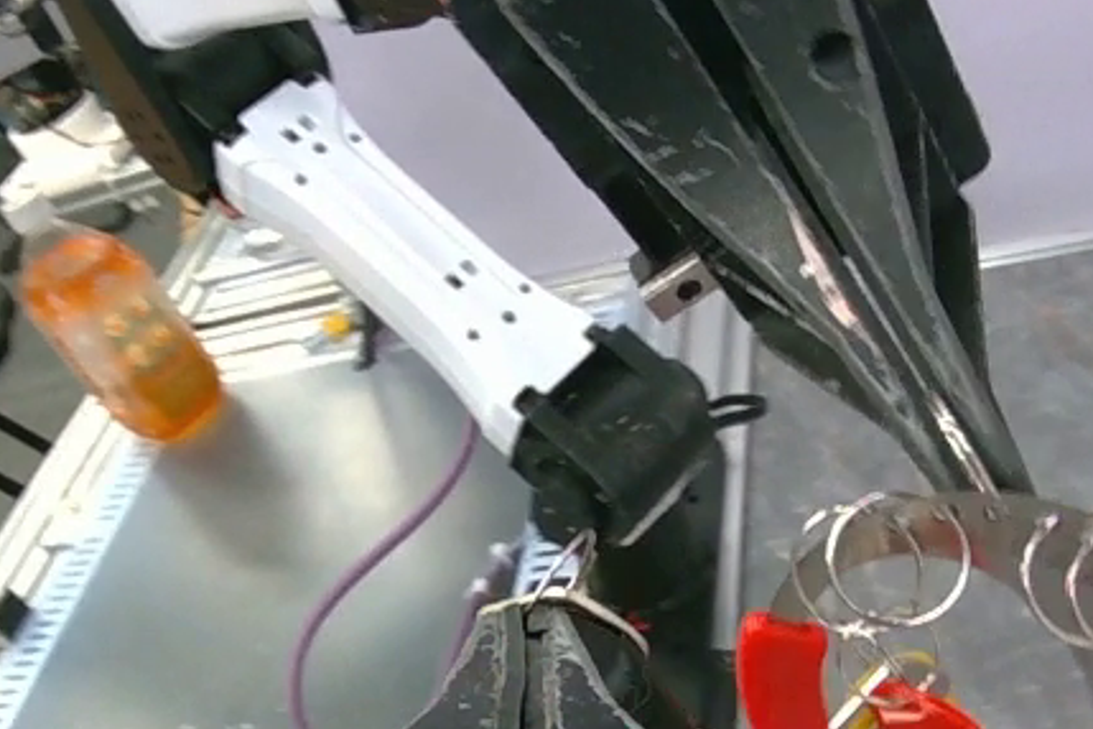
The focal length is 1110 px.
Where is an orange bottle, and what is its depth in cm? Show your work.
Pixel: (95, 302)
Edges: (40, 230), (197, 427)
Apparent size = √((197 - 40)² + (427 - 230)²) = 252 px
Physical size ≈ 17.7 cm
Distance from the camera = focal length · physical size / apparent size = 1110 · 17.7 / 252 = 78.0 cm
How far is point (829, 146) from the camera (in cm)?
18.1
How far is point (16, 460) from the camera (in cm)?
207.7
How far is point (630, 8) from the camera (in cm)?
17.8
